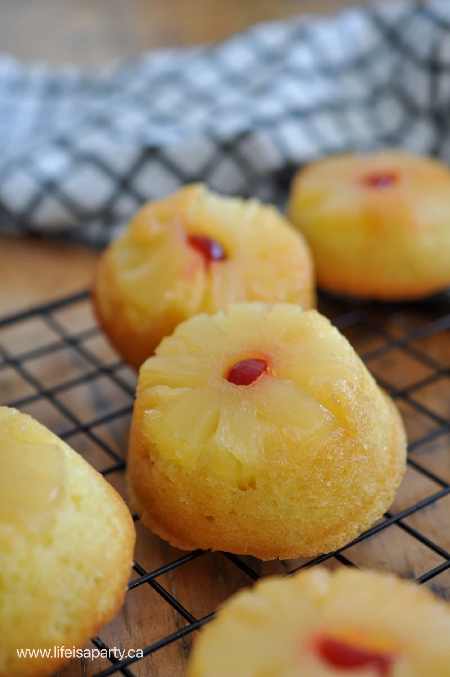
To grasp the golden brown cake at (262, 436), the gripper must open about 9 cm.
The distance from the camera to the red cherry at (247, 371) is 34 cm.
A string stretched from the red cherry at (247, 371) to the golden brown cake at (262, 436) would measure 2 cm.
